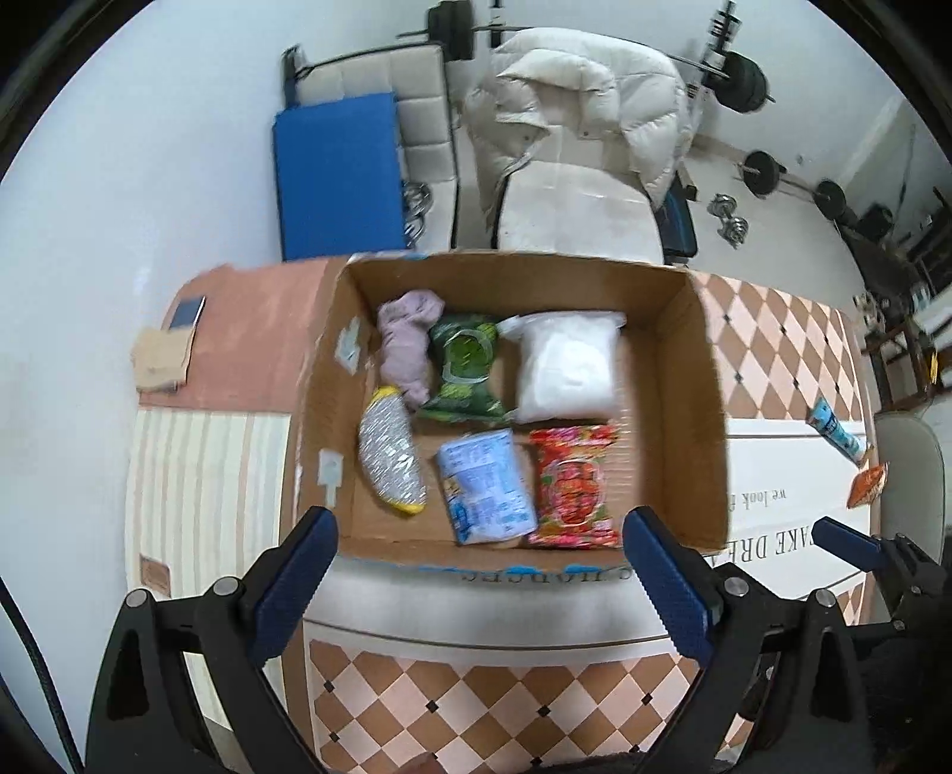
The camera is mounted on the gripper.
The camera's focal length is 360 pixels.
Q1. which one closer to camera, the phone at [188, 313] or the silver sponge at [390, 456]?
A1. the silver sponge

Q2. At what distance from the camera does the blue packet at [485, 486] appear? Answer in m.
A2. approximately 0.300 m

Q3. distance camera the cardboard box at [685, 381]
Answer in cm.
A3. approximately 30.5 cm

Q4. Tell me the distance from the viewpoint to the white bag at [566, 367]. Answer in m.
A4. approximately 0.312 m

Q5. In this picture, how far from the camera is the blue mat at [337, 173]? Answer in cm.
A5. approximately 66.1 cm

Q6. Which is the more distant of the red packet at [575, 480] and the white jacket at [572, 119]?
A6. the white jacket

